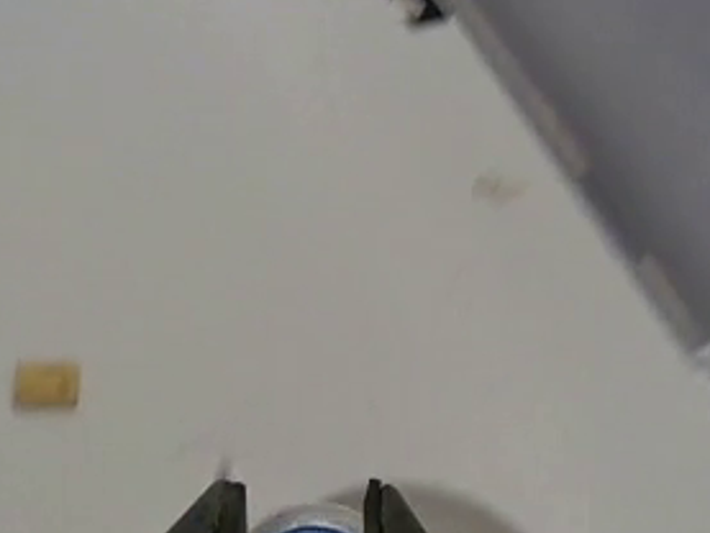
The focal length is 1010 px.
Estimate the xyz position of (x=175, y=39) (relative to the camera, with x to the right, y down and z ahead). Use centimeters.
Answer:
(-12.4, -15.4, 71.6)

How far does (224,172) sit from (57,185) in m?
0.10

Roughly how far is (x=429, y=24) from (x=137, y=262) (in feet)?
1.00

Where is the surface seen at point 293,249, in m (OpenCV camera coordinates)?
(-0.038, -0.009, 0.625)

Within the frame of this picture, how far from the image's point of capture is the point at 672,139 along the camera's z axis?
0.65 meters

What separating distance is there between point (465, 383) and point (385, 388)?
48mm

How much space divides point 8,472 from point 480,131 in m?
0.39

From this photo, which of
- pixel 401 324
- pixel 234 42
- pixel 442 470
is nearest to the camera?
pixel 442 470

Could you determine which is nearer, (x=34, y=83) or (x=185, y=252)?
(x=185, y=252)

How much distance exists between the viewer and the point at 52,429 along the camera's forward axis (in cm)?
53.0

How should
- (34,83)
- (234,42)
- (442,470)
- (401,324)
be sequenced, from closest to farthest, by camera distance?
(442,470)
(401,324)
(34,83)
(234,42)

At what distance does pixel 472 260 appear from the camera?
64.3cm

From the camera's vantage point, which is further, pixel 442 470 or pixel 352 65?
pixel 352 65

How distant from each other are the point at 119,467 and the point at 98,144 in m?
0.23

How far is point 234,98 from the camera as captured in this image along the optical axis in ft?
2.27

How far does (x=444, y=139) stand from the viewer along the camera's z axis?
700mm

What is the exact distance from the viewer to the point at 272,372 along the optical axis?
57.2 centimetres

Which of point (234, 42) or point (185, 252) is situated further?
point (234, 42)

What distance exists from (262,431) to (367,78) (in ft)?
0.95

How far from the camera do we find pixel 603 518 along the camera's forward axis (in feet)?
1.80

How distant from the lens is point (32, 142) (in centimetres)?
64.4

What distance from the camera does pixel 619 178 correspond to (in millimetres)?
702

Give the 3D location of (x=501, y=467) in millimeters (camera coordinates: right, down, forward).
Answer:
(82, 114, 558)
